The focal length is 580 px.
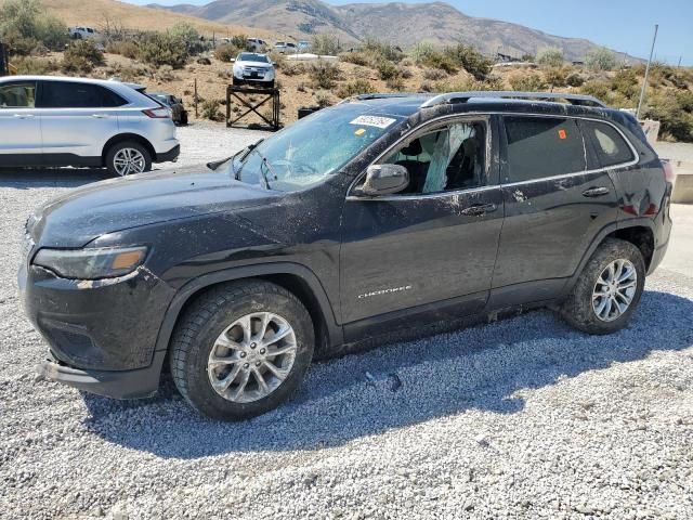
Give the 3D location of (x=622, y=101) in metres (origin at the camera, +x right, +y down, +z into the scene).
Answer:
(13.72, -7.90, 28.81)

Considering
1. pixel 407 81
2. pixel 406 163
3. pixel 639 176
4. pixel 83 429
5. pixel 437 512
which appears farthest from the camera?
pixel 407 81

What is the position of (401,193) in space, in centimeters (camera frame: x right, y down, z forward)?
(33, -41, 352)

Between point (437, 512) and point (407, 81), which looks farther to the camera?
point (407, 81)

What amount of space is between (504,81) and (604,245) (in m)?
35.8

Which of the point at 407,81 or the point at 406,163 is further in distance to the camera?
the point at 407,81

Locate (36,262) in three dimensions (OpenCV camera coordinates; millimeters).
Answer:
(-1566, 14, 2922)

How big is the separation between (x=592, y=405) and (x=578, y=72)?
41367mm

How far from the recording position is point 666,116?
24.8m

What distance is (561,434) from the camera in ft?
10.5

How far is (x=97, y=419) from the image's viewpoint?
3172mm

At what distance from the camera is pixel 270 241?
305cm

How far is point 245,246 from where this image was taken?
298cm

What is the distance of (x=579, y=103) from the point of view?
4391 mm

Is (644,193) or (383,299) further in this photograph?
(644,193)

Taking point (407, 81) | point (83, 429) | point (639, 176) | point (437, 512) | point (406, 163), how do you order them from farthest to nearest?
point (407, 81) → point (639, 176) → point (406, 163) → point (83, 429) → point (437, 512)

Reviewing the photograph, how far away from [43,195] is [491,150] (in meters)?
7.41

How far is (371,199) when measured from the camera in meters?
3.35

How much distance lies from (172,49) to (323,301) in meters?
37.1

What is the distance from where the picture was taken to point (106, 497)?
2607 millimetres

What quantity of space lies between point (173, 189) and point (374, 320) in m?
1.43

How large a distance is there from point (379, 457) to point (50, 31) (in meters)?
47.9

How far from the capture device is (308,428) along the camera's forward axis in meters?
3.17
